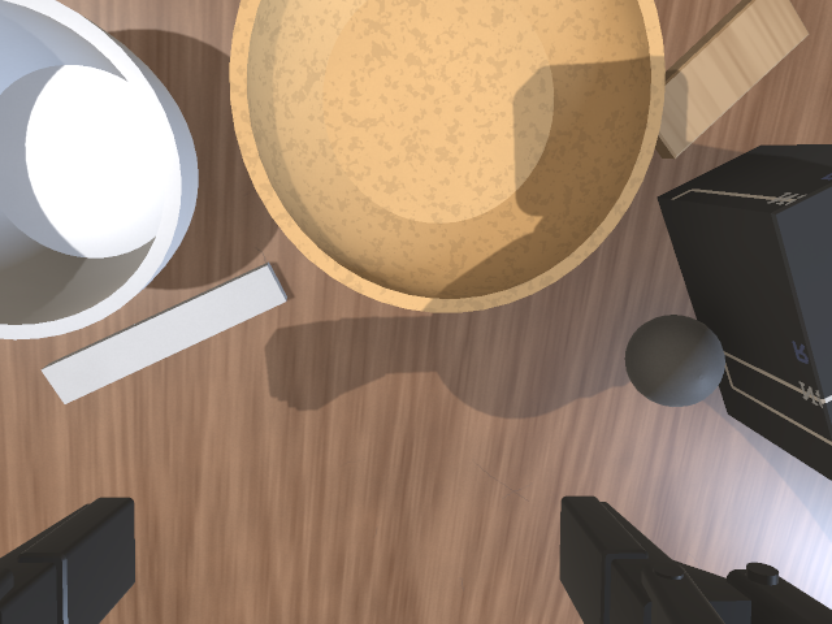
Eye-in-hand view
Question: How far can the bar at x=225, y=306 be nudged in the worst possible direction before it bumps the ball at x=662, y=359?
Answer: 13.0 cm

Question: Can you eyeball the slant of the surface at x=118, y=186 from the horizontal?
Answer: 0°

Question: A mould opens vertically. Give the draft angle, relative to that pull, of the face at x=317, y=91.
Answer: 63°

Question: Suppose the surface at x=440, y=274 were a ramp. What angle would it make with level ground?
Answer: 51°

